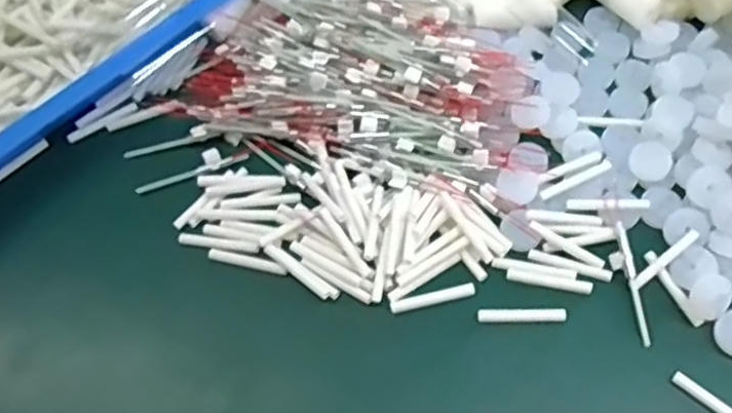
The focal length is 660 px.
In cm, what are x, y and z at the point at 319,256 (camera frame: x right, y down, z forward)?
(-2.2, 2.4, 33.1)

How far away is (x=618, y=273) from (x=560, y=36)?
15.4cm

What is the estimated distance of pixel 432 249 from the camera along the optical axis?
1.058 feet

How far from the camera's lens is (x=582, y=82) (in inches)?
14.60

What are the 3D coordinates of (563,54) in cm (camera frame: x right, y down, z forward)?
(11.6, -8.9, 38.0)

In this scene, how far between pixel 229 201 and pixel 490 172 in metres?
0.135

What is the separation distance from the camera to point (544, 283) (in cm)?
31.5

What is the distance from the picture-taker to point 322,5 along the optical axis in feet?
1.234

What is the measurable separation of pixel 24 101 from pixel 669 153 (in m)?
0.348

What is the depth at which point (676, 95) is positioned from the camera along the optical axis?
350mm

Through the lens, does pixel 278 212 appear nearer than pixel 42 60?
Yes

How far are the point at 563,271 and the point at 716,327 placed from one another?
0.072 meters

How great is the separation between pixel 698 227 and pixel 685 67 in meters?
0.099

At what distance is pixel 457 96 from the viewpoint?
1.162 ft

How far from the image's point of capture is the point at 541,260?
321 mm

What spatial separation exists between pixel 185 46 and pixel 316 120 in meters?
0.097

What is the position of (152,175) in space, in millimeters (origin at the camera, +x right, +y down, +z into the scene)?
(-113, -17, 365)

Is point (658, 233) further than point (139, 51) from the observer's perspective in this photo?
No

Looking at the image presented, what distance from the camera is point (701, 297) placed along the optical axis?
0.950 ft

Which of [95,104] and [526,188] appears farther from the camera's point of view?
[95,104]

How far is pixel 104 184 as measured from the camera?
1.205 feet
